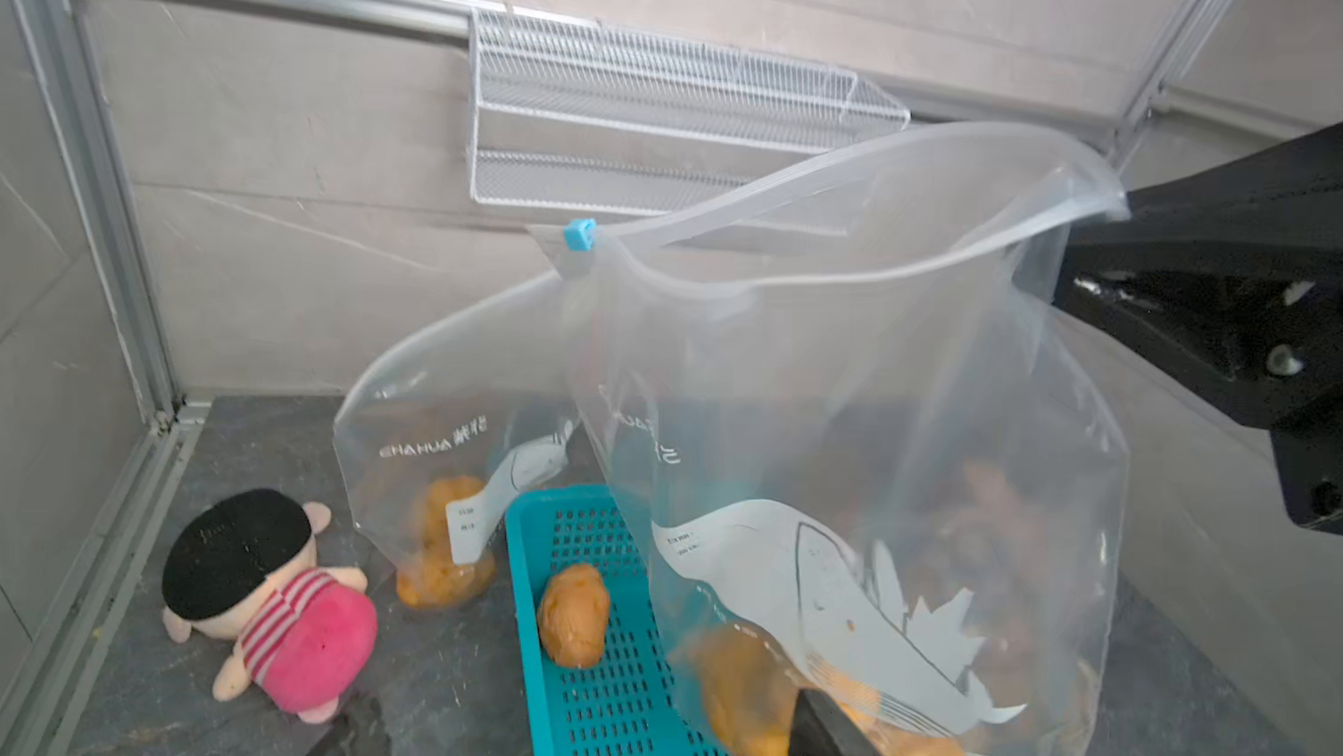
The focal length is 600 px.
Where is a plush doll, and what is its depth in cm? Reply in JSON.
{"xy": [249, 589], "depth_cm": 46.7}
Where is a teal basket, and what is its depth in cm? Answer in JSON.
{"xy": [618, 753], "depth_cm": 48.2}
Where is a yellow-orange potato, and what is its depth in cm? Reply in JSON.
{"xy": [576, 597], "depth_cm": 52.0}
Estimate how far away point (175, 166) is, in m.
0.602
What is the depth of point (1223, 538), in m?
0.713
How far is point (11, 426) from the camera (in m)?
0.485
